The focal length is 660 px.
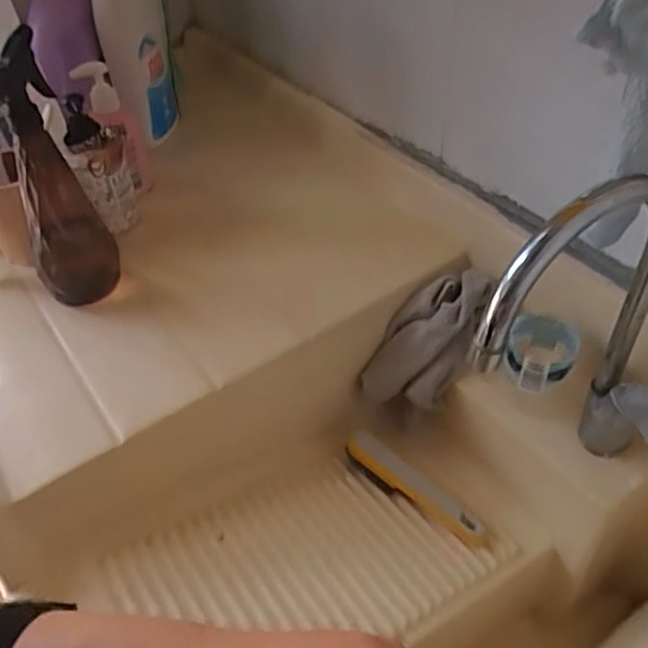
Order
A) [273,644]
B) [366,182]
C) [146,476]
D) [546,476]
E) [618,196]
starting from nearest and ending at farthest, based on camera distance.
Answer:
[273,644], [618,196], [146,476], [546,476], [366,182]

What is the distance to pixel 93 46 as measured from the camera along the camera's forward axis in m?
0.840

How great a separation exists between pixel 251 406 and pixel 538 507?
298 millimetres

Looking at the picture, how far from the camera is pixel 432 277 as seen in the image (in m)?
0.721

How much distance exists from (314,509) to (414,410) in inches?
5.72

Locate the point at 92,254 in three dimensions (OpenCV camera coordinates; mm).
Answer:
(-248, -74, 710)

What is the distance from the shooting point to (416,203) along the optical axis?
0.742 m

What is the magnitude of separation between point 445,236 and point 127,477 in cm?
41.3

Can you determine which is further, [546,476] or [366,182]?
[366,182]

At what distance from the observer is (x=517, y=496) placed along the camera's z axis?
66.3 centimetres

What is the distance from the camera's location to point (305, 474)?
0.685 meters

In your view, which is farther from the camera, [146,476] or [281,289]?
[281,289]

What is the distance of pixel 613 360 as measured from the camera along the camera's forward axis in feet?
1.939

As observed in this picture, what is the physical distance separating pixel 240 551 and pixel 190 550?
1.77 inches

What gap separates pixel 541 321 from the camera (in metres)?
0.643

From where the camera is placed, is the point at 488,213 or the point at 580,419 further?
the point at 488,213

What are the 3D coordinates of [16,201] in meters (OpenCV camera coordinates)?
(-0.326, -0.130, 0.703)

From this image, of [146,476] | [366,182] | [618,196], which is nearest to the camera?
[618,196]

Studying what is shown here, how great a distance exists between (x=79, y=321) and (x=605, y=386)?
0.529m

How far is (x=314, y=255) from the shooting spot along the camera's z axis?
724mm

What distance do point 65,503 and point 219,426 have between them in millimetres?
146

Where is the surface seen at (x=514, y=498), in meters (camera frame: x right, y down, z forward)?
(0.191, 0.175, 0.663)

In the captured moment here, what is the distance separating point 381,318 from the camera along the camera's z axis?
69.0 centimetres
